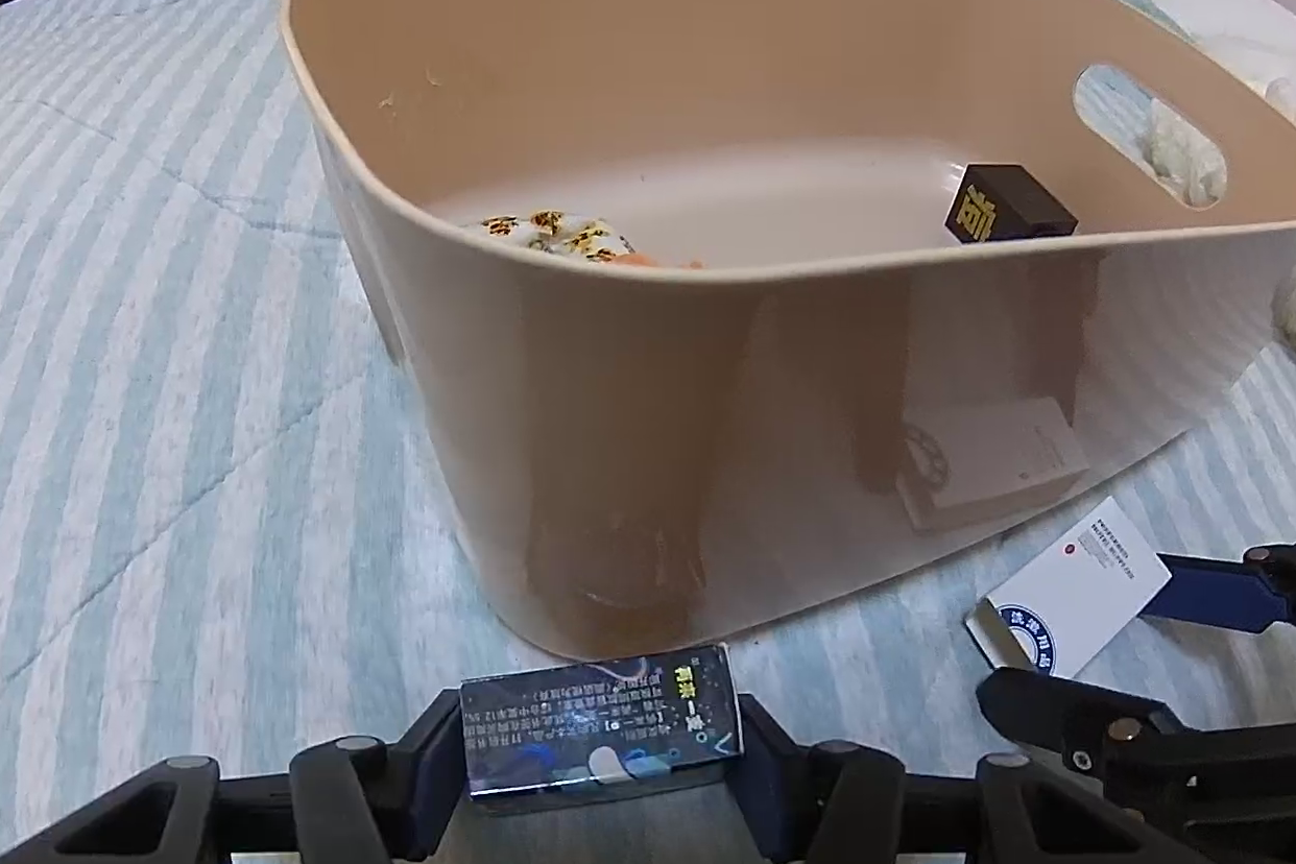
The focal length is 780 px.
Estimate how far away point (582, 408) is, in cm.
8.8
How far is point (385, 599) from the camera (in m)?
0.17
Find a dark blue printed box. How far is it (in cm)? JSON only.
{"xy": [601, 727], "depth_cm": 12.9}
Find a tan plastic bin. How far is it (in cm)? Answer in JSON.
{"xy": [809, 428], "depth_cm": 9.6}
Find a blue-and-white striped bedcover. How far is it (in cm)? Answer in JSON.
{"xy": [23, 362], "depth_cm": 19.9}
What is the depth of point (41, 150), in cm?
26.6
